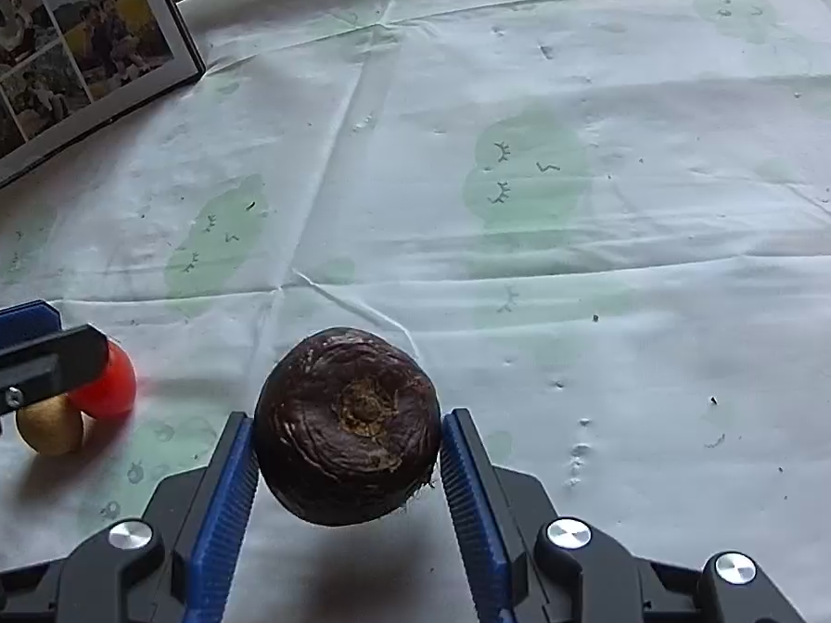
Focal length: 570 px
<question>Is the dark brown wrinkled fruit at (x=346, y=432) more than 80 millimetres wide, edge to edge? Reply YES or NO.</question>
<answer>NO</answer>
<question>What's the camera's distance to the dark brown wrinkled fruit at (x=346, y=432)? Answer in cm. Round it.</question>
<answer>11 centimetres</answer>
